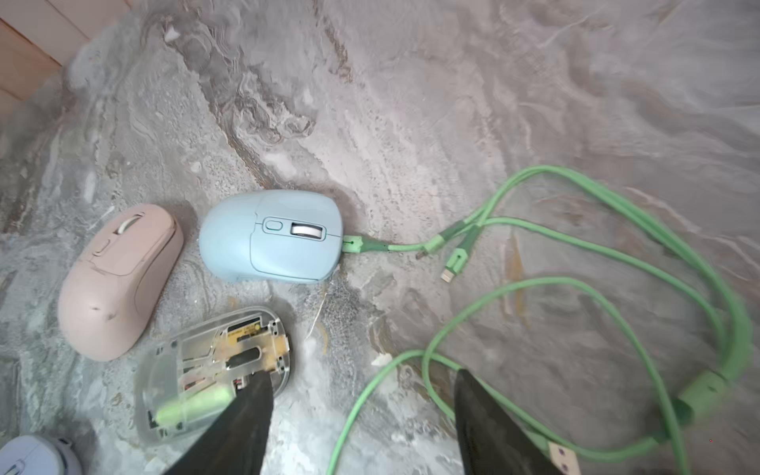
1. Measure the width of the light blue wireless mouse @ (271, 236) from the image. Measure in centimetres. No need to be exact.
about 6 centimetres
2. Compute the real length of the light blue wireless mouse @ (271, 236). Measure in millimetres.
about 97 millimetres
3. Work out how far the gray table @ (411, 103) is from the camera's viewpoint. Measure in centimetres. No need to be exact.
about 21 centimetres
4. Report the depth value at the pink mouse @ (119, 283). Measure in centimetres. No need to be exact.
about 18 centimetres
